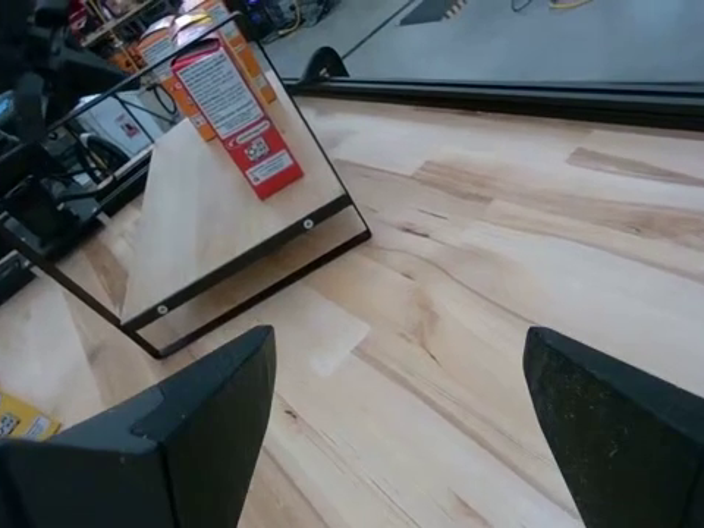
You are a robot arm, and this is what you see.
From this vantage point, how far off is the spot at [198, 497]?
The camera is 2.7 in from the spot at [198, 497].

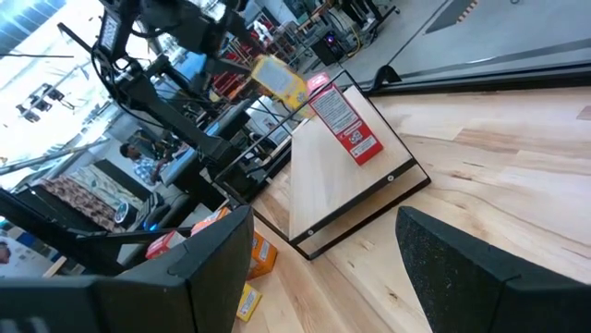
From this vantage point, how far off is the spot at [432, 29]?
The camera is 123.1 in from the spot at [432, 29].

